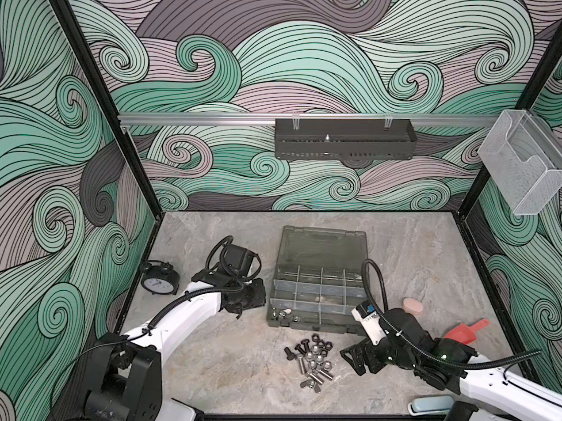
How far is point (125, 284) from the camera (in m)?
1.06
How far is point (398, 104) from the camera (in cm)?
95.5
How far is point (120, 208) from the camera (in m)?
1.03
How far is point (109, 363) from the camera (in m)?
0.44
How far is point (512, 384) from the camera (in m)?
0.50
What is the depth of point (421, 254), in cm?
111.9
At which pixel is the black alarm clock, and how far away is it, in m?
(159, 278), 0.938 m
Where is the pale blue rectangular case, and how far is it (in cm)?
(422, 405), 76.3 cm
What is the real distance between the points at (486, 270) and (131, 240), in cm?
123.4
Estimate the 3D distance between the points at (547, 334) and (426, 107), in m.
0.72
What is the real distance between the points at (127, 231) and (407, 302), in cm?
93.1
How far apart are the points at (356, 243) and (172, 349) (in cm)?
79.0
